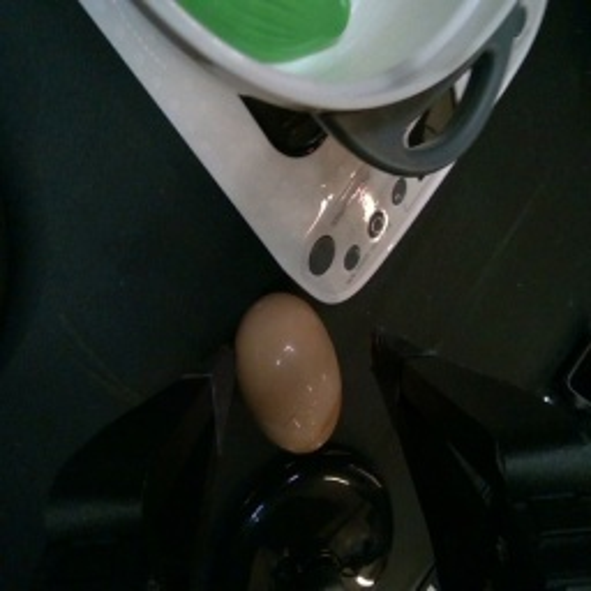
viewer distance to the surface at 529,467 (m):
0.07
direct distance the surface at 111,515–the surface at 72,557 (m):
0.01
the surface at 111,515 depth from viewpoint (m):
0.07
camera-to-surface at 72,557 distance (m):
0.07
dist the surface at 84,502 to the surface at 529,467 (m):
0.09
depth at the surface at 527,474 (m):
0.07
